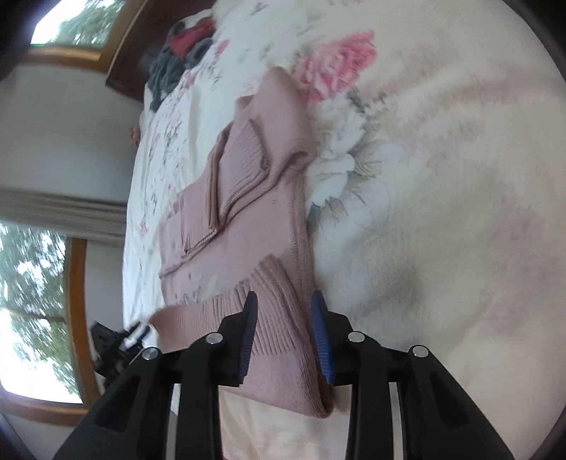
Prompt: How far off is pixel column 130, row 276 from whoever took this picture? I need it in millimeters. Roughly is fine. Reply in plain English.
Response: It's roughly 773mm from the lens.

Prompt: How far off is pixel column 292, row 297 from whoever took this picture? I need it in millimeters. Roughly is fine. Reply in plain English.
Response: It's roughly 163mm from the lens.

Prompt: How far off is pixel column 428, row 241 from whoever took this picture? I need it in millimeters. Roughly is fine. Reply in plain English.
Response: It's roughly 109mm from the lens.

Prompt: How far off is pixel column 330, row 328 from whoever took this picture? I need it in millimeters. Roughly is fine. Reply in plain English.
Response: It's roughly 88mm from the lens.

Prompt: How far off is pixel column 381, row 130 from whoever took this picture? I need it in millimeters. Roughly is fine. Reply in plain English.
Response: It's roughly 135mm from the lens.

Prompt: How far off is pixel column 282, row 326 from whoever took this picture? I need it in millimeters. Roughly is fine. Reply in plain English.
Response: It's roughly 158mm from the lens.

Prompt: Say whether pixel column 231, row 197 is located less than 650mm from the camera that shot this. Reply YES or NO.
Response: YES

